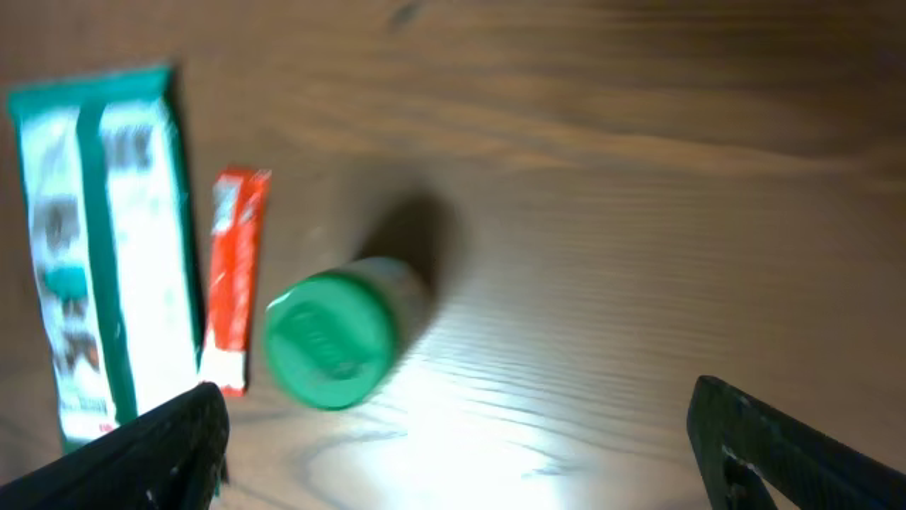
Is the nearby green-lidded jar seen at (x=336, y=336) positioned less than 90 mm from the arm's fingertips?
Nope

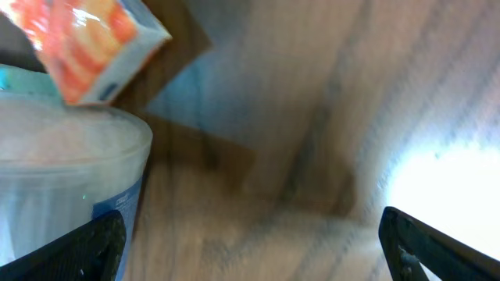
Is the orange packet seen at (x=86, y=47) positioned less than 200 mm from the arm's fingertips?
Yep

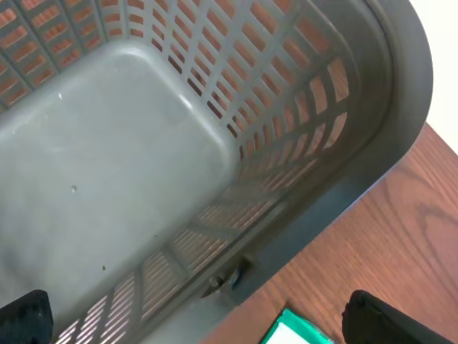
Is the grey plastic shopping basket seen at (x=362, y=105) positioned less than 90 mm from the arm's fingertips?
Nope

